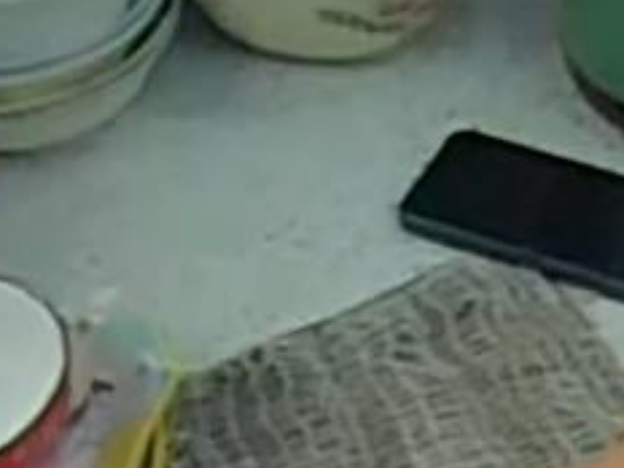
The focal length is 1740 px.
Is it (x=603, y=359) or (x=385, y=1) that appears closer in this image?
(x=603, y=359)

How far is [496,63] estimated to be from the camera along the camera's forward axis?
100.0cm

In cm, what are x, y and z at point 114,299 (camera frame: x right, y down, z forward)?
(-9.6, 3.2, 84.4)

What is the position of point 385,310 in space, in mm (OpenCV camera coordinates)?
(35, 36, 828)

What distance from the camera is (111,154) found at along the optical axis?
914 mm

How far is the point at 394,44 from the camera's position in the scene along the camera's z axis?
0.986 meters

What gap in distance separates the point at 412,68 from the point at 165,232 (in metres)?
0.184

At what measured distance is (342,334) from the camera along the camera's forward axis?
0.821 meters

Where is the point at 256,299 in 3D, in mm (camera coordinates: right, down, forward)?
(-27, 33, 864)

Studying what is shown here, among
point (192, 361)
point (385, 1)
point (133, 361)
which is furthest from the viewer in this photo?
point (385, 1)

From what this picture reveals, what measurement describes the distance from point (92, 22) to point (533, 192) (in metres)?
0.247

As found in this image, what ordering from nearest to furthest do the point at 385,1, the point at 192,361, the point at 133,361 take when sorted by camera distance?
the point at 133,361 < the point at 192,361 < the point at 385,1

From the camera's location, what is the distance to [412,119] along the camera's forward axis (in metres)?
0.943

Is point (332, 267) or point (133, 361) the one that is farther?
point (332, 267)

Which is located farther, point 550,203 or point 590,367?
point 550,203

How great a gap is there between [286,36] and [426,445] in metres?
0.300

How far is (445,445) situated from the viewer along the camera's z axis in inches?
30.17

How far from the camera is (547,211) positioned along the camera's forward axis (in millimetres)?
884

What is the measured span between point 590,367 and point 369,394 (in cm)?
10.3

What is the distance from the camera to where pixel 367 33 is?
96.6 centimetres

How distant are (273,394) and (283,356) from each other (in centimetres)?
2.3

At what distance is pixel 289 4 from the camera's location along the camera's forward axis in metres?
0.943

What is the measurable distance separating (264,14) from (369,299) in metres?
0.204
